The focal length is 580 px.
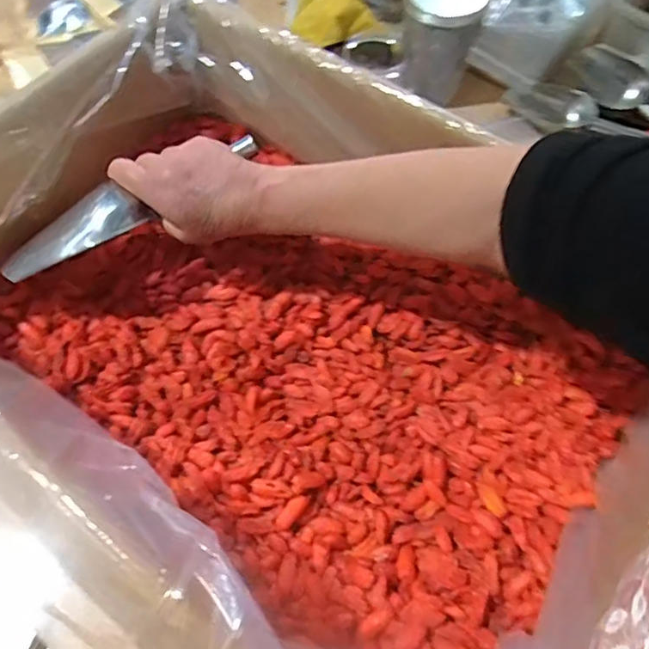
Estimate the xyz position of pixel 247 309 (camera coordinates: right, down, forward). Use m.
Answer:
(-0.069, -0.014, 0.509)

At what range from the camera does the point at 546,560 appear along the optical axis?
0.383 meters

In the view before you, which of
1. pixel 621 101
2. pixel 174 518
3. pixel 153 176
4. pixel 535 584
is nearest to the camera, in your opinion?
pixel 174 518

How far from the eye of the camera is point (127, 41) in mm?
487

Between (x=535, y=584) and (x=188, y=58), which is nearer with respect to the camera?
(x=535, y=584)

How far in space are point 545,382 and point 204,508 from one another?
0.917 feet

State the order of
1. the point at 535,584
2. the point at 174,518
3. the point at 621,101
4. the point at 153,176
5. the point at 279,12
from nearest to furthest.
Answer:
the point at 174,518, the point at 535,584, the point at 153,176, the point at 621,101, the point at 279,12

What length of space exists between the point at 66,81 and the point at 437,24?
45.7 cm

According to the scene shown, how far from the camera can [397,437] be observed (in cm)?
46.5

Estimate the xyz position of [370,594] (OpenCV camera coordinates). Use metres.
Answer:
(0.029, 0.174, 0.391)

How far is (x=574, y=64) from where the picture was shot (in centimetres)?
77.7

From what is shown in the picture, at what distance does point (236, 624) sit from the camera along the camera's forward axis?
272 millimetres

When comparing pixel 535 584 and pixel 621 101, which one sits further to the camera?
pixel 621 101

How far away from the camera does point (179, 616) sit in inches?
10.80

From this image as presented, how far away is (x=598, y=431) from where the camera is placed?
0.445 m

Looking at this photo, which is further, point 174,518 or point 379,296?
point 379,296

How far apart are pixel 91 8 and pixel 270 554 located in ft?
2.779

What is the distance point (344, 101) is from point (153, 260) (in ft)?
0.774

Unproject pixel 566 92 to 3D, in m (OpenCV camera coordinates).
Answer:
(0.328, -0.316, 0.777)

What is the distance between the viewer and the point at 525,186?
317 millimetres

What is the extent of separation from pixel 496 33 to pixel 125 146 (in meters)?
0.472

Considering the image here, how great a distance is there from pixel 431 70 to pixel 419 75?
0.064 feet

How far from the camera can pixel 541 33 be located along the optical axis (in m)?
0.718
